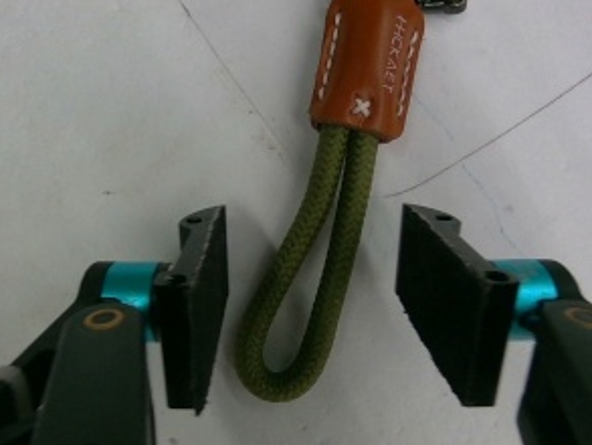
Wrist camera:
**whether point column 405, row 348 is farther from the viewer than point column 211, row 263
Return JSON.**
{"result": true}

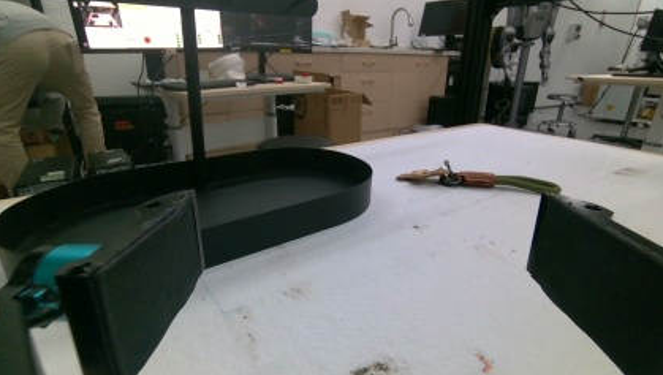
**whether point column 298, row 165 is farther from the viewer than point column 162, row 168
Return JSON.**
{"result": true}

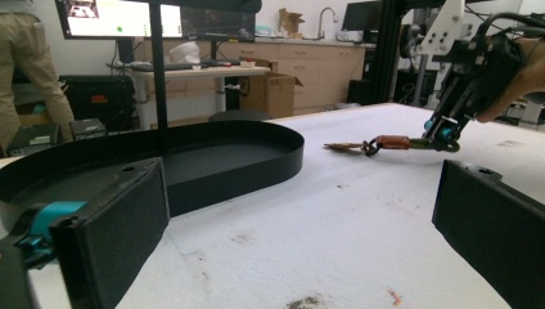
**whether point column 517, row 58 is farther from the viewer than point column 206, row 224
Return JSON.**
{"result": true}

